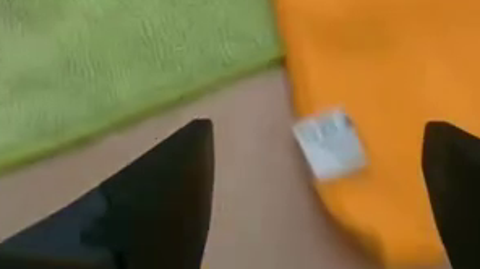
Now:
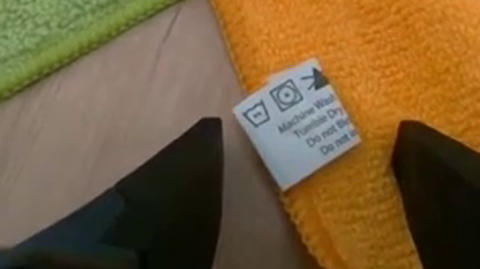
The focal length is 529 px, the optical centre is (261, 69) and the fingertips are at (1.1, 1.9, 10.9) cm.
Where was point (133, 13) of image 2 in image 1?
[243, 71]
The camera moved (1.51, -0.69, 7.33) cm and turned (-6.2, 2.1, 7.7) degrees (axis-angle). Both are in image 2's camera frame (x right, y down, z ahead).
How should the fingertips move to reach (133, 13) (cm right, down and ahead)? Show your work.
Same point in image 1: (243, 71)
Lens distortion: small
Without the rotation = (243, 71) rotated by (6.2, -2.1, -7.7) degrees = (220, 17)
Parallax in x = 220 - 133 = 87 px
Pixels from centre = 220 - 261 = -41 px
Depth = (focal length × move right - pixels from centre × move ahead) / parallax = (529 × 1.51 - (-41) × 7.33) / 87 = (798.79 - (-300.53)) / 87 = 1099.32 / 87 = 12.6 cm
Right of the camera = (x - centre x) × depth / focal length = (133 - 261) × 12.6 / 529 = -3.0 cm
Down from the camera = (y - centre y) × depth / focal length = (13 - 69) × 12.6 / 529 = -1.3 cm
From the fingertips = (right, down, depth) - fingertips = (-3.0, -1.3, 12.6) - (1.1, 1.9, 10.9) = (-4.1, -3.2, 1.7) cm
Between the fingers? no
